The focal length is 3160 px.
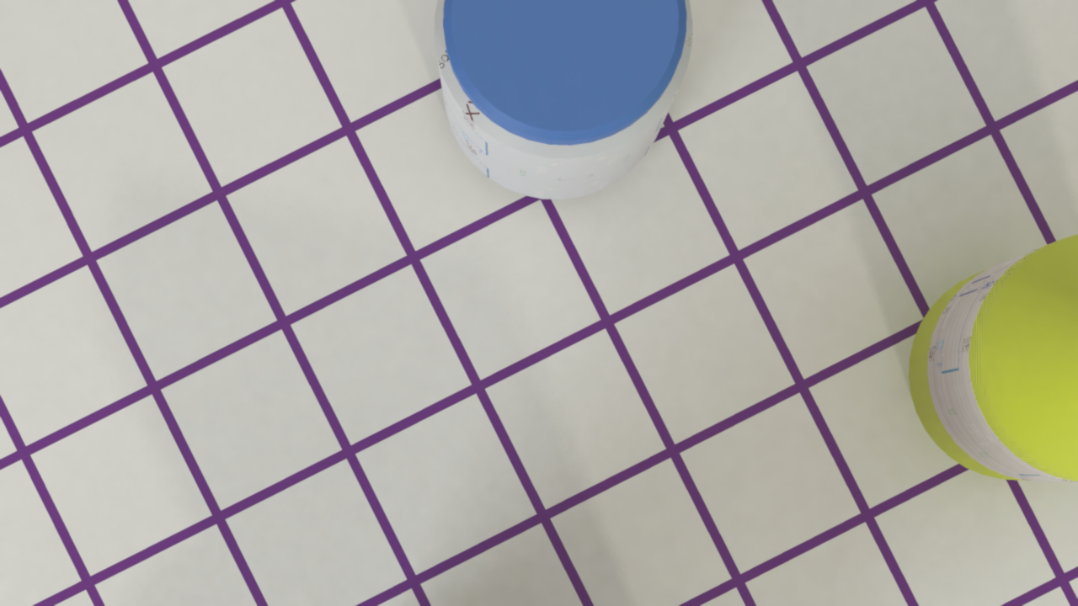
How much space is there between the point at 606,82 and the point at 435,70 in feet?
0.498

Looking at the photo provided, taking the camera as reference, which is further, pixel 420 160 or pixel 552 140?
pixel 420 160

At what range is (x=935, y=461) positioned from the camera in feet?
2.907

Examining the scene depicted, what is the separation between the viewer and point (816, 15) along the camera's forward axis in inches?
35.12

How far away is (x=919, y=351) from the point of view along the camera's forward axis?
86.9cm

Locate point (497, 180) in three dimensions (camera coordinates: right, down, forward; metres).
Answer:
(-0.012, -0.034, 0.875)

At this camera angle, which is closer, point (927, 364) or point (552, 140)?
point (552, 140)

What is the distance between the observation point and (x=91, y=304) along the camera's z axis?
34.87 inches

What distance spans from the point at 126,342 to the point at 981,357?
0.258 metres

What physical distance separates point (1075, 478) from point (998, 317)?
0.142 ft

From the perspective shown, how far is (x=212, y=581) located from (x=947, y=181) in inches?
9.23

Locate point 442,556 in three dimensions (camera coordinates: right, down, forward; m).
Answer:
(-0.027, 0.071, 0.883)

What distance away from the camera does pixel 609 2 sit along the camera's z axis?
0.747 metres

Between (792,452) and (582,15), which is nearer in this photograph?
(582,15)

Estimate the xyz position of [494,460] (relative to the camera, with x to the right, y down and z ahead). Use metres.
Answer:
(-0.012, 0.044, 0.885)

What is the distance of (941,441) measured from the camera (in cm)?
87.2

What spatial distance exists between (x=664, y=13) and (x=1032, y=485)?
213 mm

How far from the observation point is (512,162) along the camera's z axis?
0.802m

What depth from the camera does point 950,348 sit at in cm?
80.5

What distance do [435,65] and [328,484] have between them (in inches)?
4.78

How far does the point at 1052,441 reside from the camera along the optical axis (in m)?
0.736
